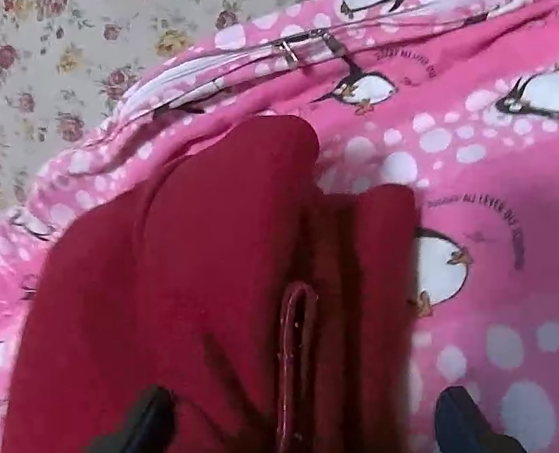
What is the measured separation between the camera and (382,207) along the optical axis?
0.168m

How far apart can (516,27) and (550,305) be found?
0.557ft

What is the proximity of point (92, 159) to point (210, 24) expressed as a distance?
0.414 feet

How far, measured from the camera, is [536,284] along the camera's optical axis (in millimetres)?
123

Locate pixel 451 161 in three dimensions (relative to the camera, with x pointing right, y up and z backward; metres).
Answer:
(0.076, 0.030, -0.183)

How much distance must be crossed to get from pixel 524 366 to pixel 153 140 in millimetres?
254

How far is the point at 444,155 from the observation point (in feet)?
0.616

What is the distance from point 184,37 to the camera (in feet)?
0.923

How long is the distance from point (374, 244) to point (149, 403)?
95 millimetres

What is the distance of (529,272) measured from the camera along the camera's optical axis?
12.7 centimetres

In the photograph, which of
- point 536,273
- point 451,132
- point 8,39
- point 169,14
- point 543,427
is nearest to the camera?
point 543,427

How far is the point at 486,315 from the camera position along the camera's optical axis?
12.8cm

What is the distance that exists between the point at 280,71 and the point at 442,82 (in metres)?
0.092

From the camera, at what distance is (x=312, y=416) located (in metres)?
0.112

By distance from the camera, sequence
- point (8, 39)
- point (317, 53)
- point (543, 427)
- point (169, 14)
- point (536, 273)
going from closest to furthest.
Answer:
point (543, 427) → point (536, 273) → point (317, 53) → point (169, 14) → point (8, 39)

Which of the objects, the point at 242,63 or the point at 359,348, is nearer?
the point at 359,348

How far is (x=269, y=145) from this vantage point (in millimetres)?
160

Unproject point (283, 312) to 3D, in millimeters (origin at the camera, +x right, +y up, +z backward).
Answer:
(1, -25, -125)

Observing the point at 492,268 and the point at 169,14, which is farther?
the point at 169,14

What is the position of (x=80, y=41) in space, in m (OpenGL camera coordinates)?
(-0.159, 0.153, -0.304)

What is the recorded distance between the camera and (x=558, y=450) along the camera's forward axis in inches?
3.43

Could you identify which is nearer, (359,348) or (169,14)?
(359,348)

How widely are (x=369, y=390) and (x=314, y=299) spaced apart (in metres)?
0.033
